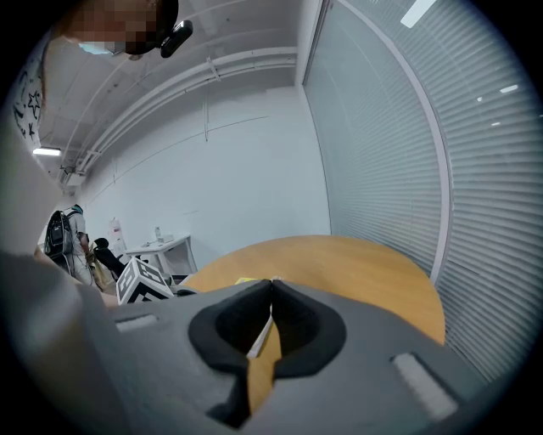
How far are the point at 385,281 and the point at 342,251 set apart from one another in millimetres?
279

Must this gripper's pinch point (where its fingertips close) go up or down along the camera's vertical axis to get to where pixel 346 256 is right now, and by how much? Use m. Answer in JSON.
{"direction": "down", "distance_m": 0.133}

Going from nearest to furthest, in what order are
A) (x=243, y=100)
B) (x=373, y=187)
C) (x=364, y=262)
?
1. (x=364, y=262)
2. (x=373, y=187)
3. (x=243, y=100)

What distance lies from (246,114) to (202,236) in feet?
6.18

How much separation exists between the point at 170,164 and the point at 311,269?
232.9 centimetres

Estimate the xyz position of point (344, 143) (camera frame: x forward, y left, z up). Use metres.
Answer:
(0.812, -0.543, 0.549)

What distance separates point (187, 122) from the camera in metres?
1.54

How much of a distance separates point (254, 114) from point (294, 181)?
1131mm

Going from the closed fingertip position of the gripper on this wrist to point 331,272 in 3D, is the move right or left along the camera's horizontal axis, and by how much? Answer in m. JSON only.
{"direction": "right", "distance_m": 0.234}

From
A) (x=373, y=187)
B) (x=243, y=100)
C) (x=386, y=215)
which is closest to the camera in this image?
(x=386, y=215)

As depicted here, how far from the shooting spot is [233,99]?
1.49 metres

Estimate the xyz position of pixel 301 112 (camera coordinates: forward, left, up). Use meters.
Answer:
(1.497, -0.410, 1.463)

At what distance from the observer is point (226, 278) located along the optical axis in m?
0.52

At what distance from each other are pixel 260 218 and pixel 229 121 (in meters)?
1.46

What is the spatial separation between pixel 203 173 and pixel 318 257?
5.857ft

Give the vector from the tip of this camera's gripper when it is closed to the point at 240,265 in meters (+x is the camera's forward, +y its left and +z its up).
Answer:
(0.523, 0.159, -0.203)

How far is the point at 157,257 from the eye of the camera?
70.19 inches

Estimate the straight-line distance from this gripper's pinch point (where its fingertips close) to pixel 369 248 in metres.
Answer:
0.66

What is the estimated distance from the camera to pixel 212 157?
1.60m

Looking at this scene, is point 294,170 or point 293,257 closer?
point 293,257

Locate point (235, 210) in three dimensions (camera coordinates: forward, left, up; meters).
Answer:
(1.685, 0.500, 0.080)

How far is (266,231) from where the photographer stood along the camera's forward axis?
1.71 m

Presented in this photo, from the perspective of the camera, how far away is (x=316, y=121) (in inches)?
45.49

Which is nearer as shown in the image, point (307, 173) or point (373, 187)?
point (373, 187)

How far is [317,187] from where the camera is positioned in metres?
1.62

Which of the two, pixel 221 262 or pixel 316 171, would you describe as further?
pixel 316 171

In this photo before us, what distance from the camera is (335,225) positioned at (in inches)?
48.75
